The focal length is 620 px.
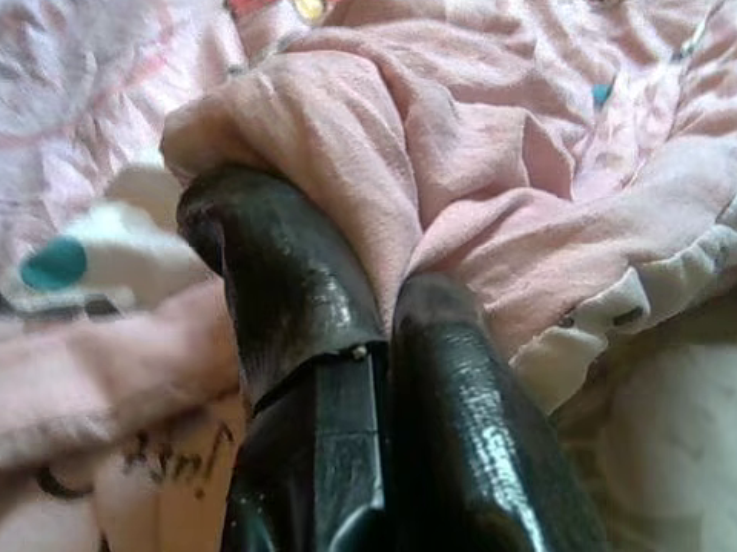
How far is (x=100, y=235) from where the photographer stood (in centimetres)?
26.6

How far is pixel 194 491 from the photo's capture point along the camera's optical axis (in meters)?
0.20

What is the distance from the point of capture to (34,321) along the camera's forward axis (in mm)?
239

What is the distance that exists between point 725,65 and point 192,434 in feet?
0.84

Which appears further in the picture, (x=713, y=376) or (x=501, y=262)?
(x=713, y=376)

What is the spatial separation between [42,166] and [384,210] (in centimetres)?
31.6

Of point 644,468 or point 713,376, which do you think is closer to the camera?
point 644,468

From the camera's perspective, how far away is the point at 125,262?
25.4 cm

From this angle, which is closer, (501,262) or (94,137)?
(501,262)

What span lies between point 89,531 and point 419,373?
0.590 ft

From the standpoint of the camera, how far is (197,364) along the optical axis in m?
0.22

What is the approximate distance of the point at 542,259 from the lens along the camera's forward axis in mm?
116

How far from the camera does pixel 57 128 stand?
0.36 metres

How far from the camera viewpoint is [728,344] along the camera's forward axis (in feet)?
0.89

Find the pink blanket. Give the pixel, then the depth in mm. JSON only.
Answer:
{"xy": [482, 164], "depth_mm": 121}

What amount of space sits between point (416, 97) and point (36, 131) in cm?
32.2

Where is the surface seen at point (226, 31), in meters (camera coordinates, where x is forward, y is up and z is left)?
(0.428, 0.173, 0.102)

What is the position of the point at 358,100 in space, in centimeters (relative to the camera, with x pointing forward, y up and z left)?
(10.9, 3.1, 0.2)
